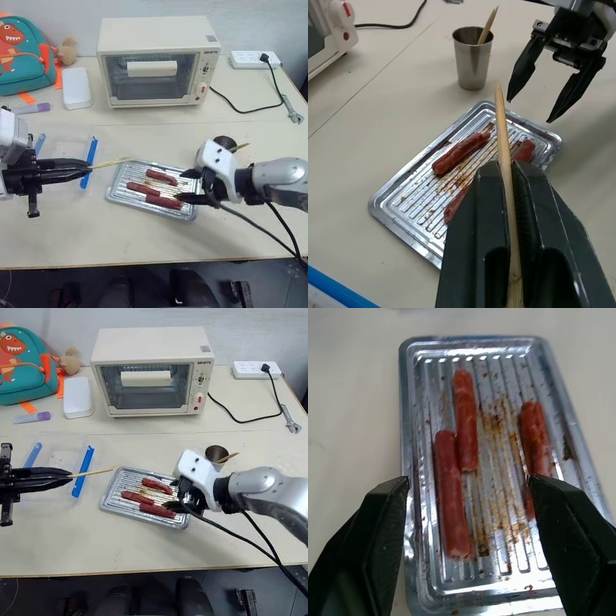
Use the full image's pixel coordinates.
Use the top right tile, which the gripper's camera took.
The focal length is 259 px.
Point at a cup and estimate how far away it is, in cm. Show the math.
Pixel: (473, 58)
Edges: (473, 26), (473, 90)
Size in the image = 90 - 26 = 64 px
Physical size ≈ 10.1 cm
Depth = focal length × physical size / size in the image = 259 × 10.1 / 64 = 40.9 cm
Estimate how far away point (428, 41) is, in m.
0.532
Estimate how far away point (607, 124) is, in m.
0.386
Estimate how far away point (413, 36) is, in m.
0.543
